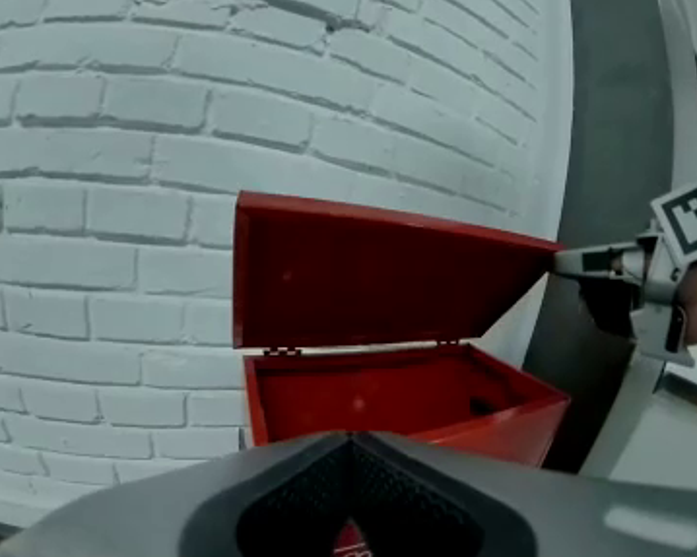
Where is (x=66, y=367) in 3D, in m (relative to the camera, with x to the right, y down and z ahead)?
(-0.355, 0.115, 0.273)

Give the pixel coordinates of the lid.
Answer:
(369, 274)

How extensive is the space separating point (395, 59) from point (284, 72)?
0.158 metres

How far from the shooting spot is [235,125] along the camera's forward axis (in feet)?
0.969

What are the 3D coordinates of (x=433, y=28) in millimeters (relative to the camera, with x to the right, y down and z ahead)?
(131, -374, 352)

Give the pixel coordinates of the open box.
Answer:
[391,400]

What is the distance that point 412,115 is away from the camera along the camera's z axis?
37.4cm

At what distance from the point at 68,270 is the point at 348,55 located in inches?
16.91

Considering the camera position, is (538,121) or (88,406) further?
(538,121)

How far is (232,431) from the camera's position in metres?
0.380

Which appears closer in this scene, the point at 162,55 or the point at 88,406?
the point at 162,55

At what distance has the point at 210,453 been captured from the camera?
37.3 centimetres

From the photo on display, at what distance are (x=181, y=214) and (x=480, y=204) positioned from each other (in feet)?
1.439

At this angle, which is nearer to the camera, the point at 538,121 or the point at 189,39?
the point at 189,39

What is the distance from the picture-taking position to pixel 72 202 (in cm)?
24.3

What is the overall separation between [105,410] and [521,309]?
701mm

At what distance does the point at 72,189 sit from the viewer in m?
0.240

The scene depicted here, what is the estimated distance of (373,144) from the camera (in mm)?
364

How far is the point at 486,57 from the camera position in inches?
15.63
